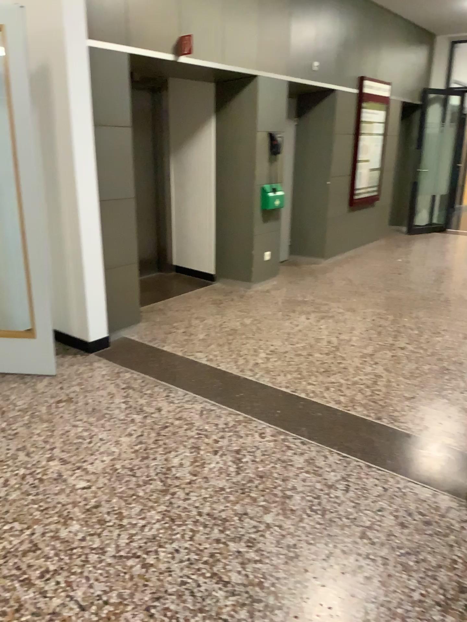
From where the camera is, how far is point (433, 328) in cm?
442

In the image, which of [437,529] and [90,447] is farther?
[90,447]

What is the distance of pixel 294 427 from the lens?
9.36 ft

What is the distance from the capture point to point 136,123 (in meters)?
3.82

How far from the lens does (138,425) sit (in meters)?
2.84

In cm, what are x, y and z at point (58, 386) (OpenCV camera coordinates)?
(-110, 52, 327)

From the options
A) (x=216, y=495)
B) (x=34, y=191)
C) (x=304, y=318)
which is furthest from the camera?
(x=304, y=318)

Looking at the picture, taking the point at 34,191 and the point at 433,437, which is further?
the point at 34,191

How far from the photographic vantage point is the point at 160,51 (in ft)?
12.4

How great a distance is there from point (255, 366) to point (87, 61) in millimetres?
2278

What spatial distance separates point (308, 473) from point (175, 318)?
7.64 ft

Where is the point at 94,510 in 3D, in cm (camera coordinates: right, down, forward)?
(-58, 87, 219)

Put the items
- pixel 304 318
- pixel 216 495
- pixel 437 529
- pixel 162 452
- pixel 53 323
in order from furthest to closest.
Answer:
1. pixel 304 318
2. pixel 53 323
3. pixel 162 452
4. pixel 216 495
5. pixel 437 529

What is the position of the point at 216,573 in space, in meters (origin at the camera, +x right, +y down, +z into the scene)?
(-0.06, 0.98, 1.88)

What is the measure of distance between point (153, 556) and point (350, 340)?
2.57 m

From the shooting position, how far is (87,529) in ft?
6.81

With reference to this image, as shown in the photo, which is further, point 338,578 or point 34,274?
point 34,274

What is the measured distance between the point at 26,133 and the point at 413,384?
2.98 m

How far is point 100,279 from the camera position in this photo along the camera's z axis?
369 cm

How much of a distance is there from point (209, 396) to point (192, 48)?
2.73 metres

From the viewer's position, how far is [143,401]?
3105 mm

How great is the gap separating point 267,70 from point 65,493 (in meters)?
4.03

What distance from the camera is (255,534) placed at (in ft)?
6.78
